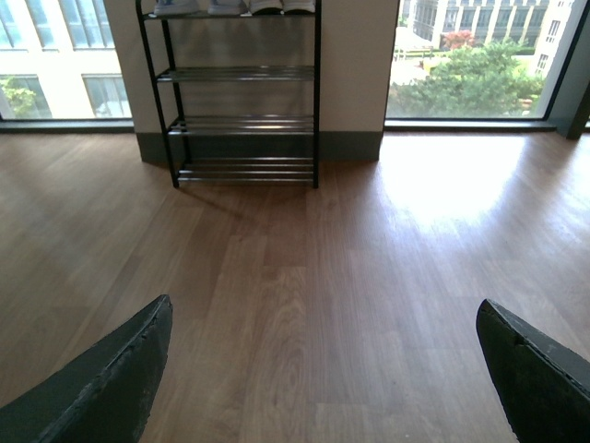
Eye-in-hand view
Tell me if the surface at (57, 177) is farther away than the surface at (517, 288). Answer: Yes
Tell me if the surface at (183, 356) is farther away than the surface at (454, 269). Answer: No
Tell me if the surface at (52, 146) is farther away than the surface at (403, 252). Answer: Yes
